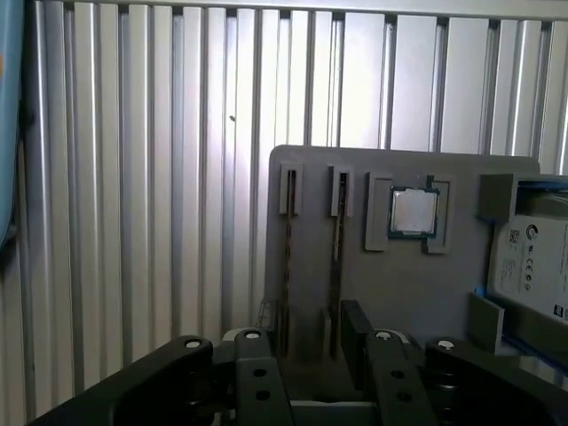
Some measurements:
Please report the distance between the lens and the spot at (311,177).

Roughly 26.0 centimetres

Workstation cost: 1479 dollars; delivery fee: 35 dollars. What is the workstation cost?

1479 dollars

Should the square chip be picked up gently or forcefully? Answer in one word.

Gently

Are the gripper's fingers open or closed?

The gripper's fingers are open, with a gap between them.

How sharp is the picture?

Slightly soft and grainy

